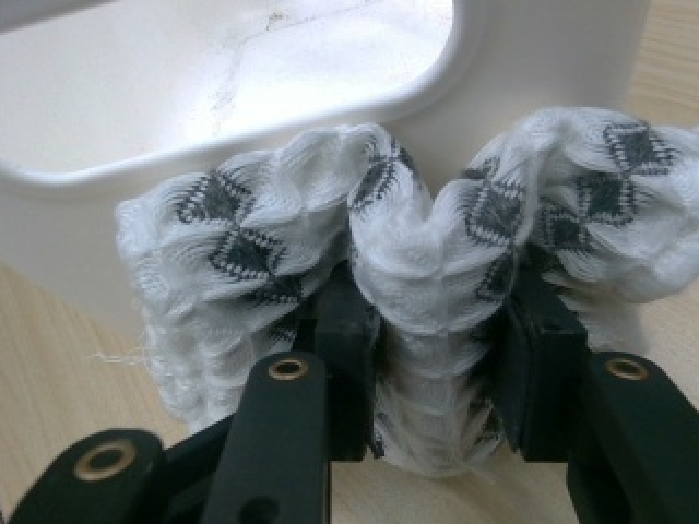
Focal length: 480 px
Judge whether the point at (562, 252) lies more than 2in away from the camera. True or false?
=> True.
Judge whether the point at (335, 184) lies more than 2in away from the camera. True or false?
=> True.
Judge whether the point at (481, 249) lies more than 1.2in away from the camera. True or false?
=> True.
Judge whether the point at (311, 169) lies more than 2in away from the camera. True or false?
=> True.
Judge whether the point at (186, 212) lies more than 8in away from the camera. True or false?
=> False.
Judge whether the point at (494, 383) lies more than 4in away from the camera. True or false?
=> False.
